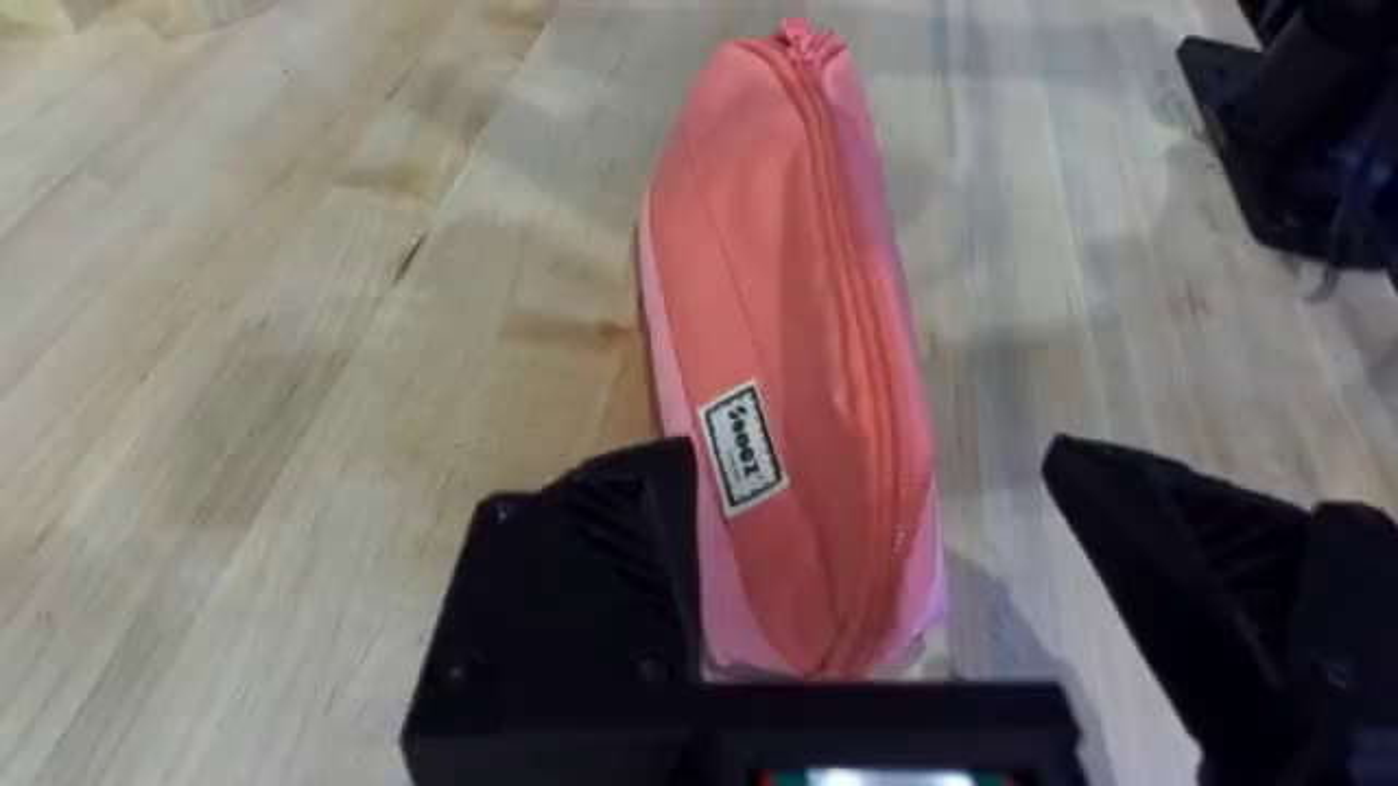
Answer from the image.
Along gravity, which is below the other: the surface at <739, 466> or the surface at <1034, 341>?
The surface at <1034, 341> is lower.

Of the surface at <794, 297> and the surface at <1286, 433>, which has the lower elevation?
It's the surface at <1286, 433>.

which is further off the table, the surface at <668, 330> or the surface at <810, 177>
The surface at <810, 177> is higher.

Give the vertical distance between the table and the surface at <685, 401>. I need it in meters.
It's 0.045m up.

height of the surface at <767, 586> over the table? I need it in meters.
Its height is 0.047m.

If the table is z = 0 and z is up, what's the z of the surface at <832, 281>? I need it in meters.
Its height is 0.097m.

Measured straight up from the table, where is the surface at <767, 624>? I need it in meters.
Its height is 0.043m.

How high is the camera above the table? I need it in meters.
The camera is at 0.228m.

